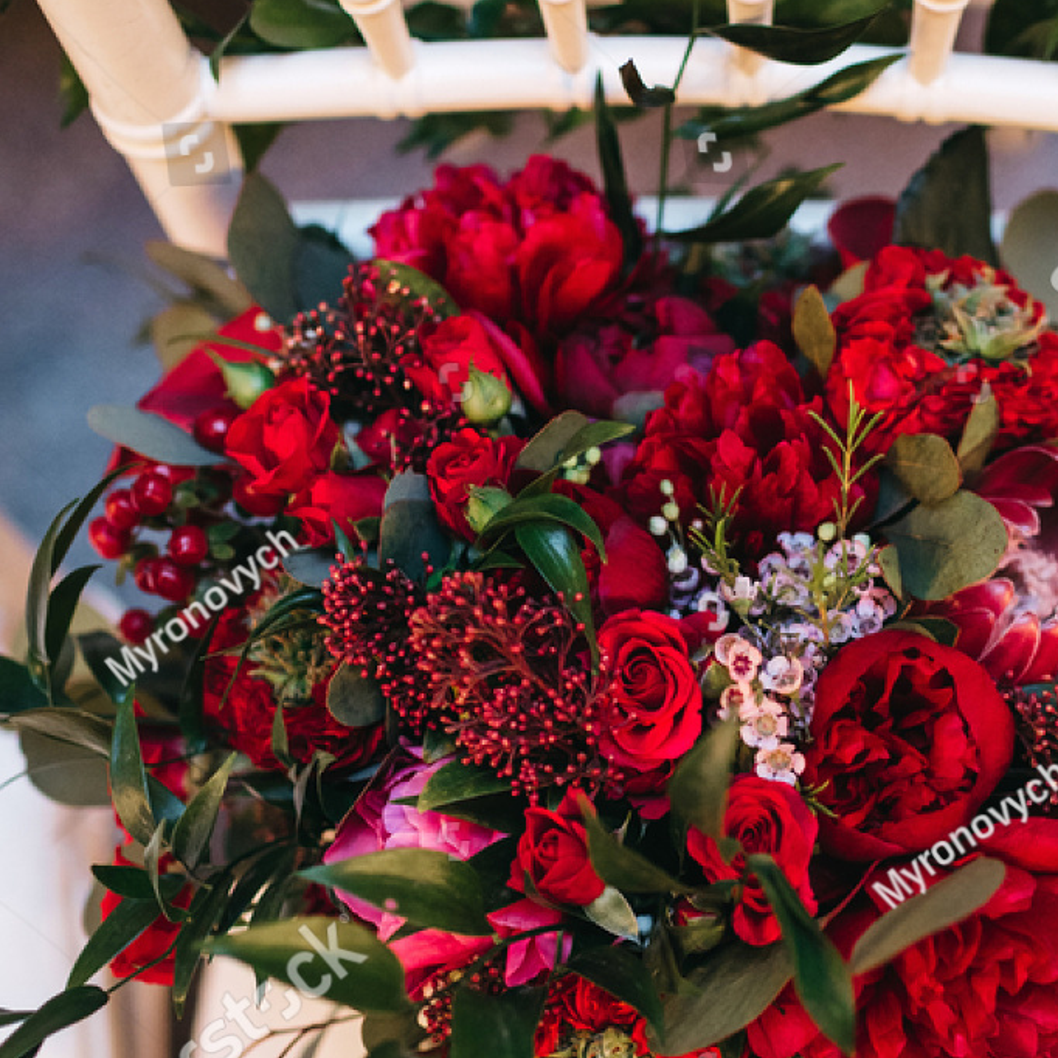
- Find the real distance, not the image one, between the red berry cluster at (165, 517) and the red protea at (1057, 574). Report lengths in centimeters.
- approximately 25.0 cm
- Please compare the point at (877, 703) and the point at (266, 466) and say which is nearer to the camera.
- the point at (877, 703)
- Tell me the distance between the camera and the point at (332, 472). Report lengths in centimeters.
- approximately 44.6 cm
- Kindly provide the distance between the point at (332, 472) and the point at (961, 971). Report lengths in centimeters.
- approximately 20.3 cm
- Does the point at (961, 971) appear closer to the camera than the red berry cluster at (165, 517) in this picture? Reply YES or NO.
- YES
